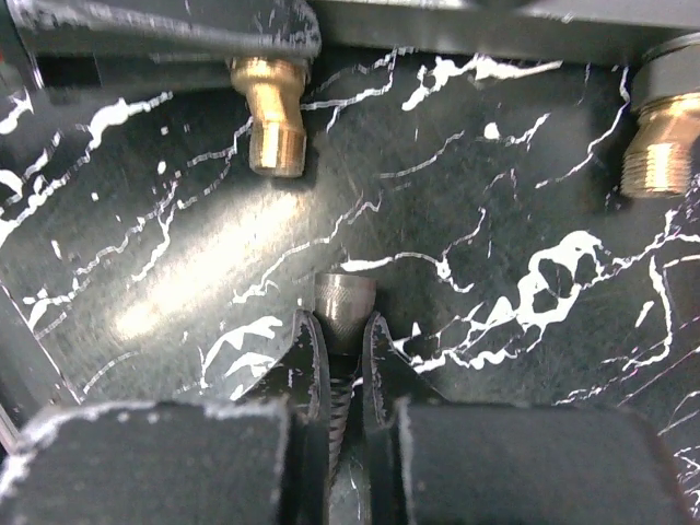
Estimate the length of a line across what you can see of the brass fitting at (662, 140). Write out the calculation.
Physical size ~ 3.2 cm
Endpoints: (656, 196), (667, 97)
Size in the image = sqrt((667 - 656)**2 + (196 - 97)**2) = 100 px
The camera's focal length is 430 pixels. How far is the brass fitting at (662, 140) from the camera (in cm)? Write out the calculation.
Depth = focal length * physical size / size in the image = 430 * 3.2 / 100 = 13.8 cm
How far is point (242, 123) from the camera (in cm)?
17.3
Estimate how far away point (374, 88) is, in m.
0.171
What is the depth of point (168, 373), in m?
0.168
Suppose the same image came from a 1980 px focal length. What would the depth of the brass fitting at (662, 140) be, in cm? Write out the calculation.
Depth = focal length * physical size / size in the image = 1980 * 3.2 / 100 = 63.4 cm
